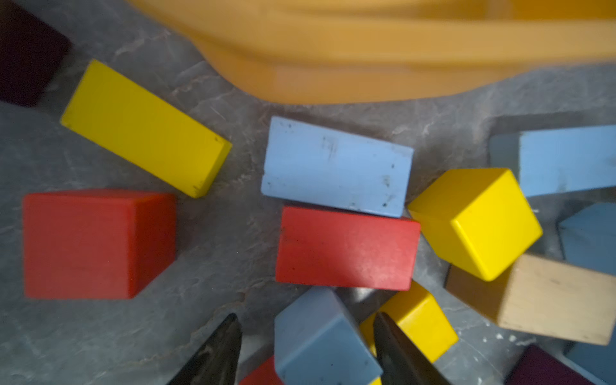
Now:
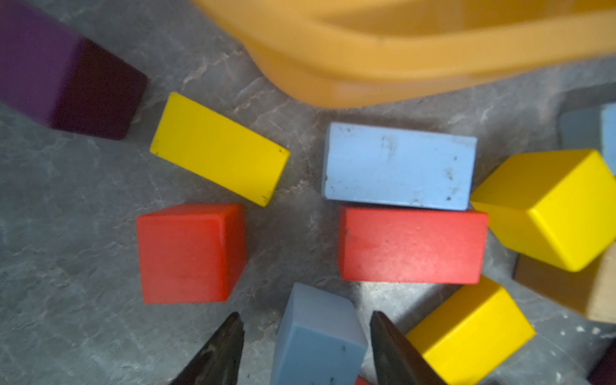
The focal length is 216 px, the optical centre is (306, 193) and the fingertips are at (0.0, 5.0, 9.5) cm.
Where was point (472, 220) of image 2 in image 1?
[405, 227]
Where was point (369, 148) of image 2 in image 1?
[310, 147]
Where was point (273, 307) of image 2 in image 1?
[203, 309]
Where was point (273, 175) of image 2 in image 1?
[207, 165]
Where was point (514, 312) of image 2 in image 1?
[440, 319]
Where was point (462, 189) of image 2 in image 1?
[398, 196]
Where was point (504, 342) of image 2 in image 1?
[429, 348]
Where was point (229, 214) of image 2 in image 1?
[146, 201]
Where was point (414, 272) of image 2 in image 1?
[348, 276]
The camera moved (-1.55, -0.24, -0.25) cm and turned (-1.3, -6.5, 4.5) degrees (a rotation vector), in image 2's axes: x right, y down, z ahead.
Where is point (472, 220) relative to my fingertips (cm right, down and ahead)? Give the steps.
Match in image 1: (405, 227)
Lens distortion: small
Without the rotation = (405, 227) rotated by (1.3, 6.5, -4.5) degrees = (438, 215)
Parallax in x = 438 - 472 = -34 px
Pixels from centre = 438 - 306 = 132 px
Depth = (focal length * move right - pixels from centre * move ahead) / parallax = (216 * (-1.55) - 132 * (-0.25)) / (-34) = (-334.8 - (-33)) / (-34) = -301.8 / (-34) = 8.9 cm
Right of the camera = (x - centre x) * depth / focal length = (472 - 306) * 8.9 / 216 = 6.8 cm
Down from the camera = (y - centre y) * depth / focal length = (220 - 193) * 8.9 / 216 = 1.1 cm
From the fingertips = (right, down, depth) - fingertips = (6.8, 1.1, 8.9) - (0.0, 5.0, 9.5) = (6.8, -3.9, -0.6) cm
If I closed now, would that point be between the fingertips? no
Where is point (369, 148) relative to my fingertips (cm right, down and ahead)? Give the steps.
Match in image 1: (310, 147)
Lens distortion: small
Without the rotation = (310, 147) rotated by (1.3, 6.5, -4.5) degrees = (331, 140)
Parallax in x = 331 - 369 = -38 px
Pixels from centre = 331 - 306 = 25 px
Depth = (focal length * move right - pixels from centre * move ahead) / parallax = (216 * (-1.55) - 25 * (-0.25)) / (-38) = (-334.8 - (-6.25)) / (-38) = -328.55 / (-38) = 8.6 cm
Right of the camera = (x - centre x) * depth / focal length = (369 - 306) * 8.6 / 216 = 2.5 cm
Down from the camera = (y - centre y) * depth / focal length = (148 - 193) * 8.6 / 216 = -1.8 cm
From the fingertips = (right, down, depth) - fingertips = (2.5, -1.8, 8.6) - (0.0, 5.0, 9.5) = (2.5, -6.8, -0.9) cm
If I closed now, would that point be between the fingertips? no
